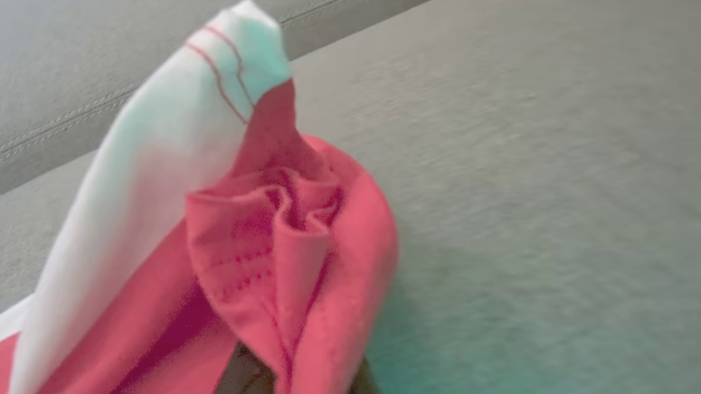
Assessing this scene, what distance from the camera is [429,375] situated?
105mm

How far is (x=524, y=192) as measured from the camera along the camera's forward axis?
0.465ft

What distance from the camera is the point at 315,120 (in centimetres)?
19.4

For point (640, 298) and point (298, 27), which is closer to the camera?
point (640, 298)

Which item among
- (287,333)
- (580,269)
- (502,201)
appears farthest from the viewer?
(502,201)

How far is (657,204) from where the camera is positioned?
0.13 metres

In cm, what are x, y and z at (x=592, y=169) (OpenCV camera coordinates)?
(7.2, -0.8, 14.4)

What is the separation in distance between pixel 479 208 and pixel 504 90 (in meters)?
0.06

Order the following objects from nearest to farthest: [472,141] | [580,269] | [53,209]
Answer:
[580,269] < [472,141] < [53,209]

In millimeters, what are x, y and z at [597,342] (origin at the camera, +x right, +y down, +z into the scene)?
(56, 33, 106)

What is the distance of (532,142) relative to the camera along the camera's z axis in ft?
0.52

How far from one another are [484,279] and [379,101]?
9.8 centimetres

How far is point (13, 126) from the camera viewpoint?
1.129 ft

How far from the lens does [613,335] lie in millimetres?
106

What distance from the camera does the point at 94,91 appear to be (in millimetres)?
353

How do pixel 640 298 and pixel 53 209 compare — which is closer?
pixel 640 298

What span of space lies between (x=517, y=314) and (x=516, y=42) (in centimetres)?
13.5

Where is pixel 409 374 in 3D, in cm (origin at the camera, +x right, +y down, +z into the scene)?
(1.4, 4.3, 10.6)

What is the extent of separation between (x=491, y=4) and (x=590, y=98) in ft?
0.33

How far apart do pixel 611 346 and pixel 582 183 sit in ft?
0.17

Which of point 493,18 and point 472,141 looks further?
point 493,18

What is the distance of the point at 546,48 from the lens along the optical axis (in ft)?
0.65

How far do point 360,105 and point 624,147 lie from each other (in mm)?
95
